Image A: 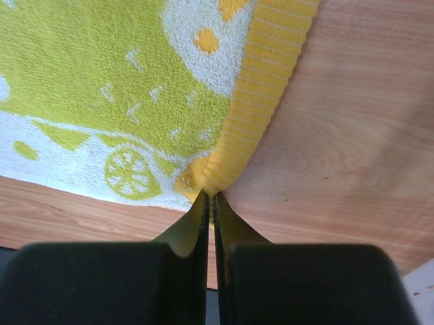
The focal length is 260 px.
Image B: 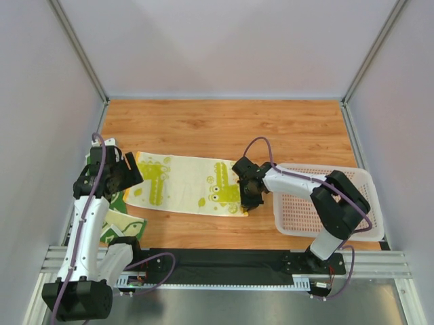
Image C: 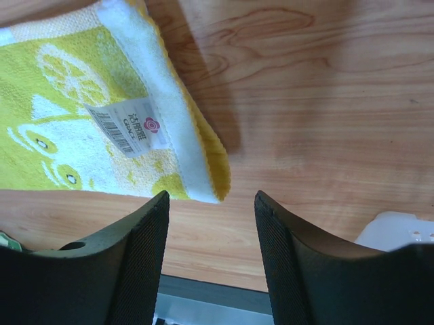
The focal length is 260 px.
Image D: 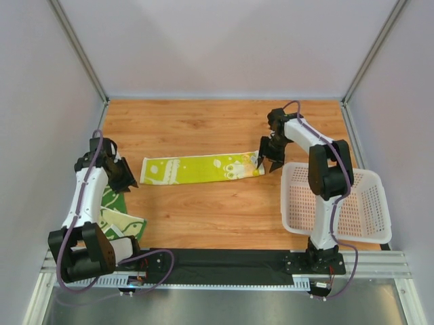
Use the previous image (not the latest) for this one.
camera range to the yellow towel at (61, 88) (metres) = 0.14
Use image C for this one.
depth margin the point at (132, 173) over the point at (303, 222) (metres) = 0.07
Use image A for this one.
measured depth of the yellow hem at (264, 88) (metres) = 0.10
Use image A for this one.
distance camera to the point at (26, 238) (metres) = 0.23
